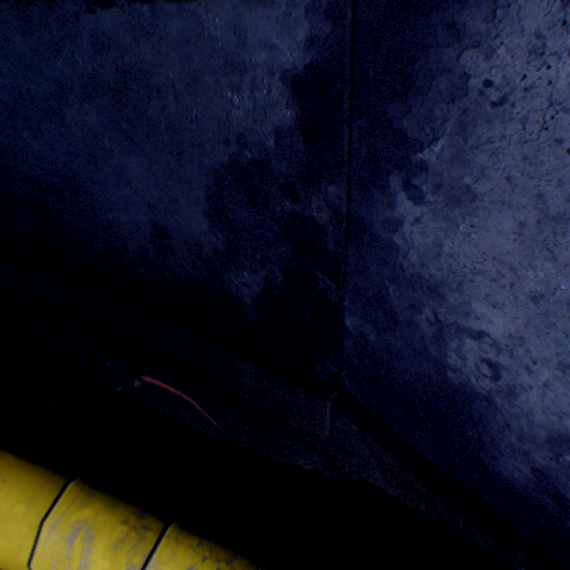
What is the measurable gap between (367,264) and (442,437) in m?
0.66

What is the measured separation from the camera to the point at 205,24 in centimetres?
159

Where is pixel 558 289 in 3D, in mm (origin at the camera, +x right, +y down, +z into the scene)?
(657, 10, 1125)

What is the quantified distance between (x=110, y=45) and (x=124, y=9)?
0.67ft

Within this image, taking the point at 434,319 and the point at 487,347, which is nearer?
the point at 487,347

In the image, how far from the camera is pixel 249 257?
2.03 meters

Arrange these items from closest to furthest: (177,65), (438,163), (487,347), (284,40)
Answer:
(438,163), (487,347), (284,40), (177,65)

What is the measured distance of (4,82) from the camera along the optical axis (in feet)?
8.03

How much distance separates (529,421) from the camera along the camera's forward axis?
1.33 meters

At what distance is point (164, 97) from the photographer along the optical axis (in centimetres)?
189

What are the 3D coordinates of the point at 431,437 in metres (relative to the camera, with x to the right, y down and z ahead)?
(0.53, 0.55, 1.69)

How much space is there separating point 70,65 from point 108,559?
7.17 ft

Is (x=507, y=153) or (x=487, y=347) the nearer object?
(x=507, y=153)

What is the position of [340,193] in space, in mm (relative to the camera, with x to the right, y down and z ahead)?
(193, -326, 1585)

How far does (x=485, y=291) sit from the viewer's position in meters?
1.29

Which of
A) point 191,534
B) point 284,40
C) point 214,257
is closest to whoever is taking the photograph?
point 284,40

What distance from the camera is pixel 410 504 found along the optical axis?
1.76 meters

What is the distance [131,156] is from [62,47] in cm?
62

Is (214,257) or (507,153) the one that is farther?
(214,257)

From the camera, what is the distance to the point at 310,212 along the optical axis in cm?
170

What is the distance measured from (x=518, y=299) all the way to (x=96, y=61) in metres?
2.04

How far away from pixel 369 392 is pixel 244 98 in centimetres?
126

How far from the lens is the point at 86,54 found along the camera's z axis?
6.77 ft
